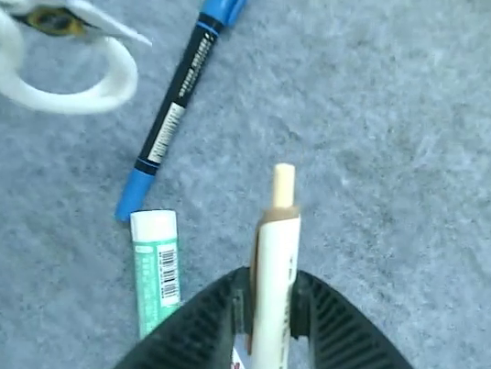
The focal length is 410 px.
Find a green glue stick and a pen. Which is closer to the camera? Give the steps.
Green glue stick: at (156, 266), depth ≈ 18.5 cm
Pen: at (276, 231), depth ≈ 11.4 cm
Compare the depths: 11.4 < 18.5
Closer to the camera: pen
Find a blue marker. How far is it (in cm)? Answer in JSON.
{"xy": [178, 93], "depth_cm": 18.4}
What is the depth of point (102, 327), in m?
0.205
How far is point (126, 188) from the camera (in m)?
0.190
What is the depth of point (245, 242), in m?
0.198
